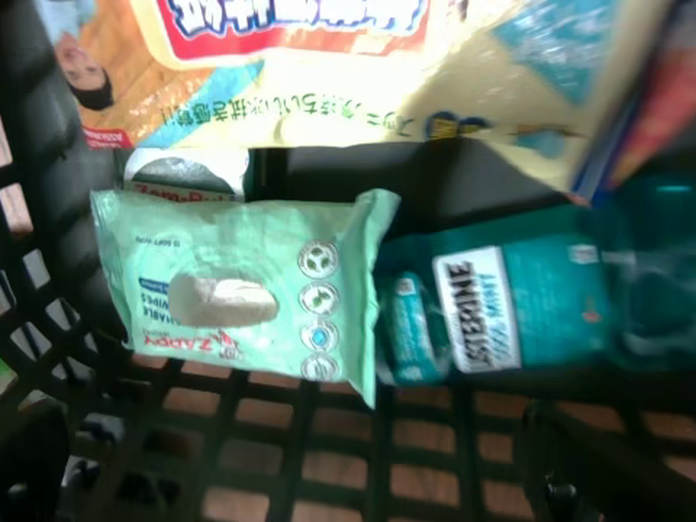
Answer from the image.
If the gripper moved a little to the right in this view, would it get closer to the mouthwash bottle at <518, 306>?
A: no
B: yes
B: yes
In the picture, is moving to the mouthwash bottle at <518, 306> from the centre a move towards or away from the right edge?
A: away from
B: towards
B: towards
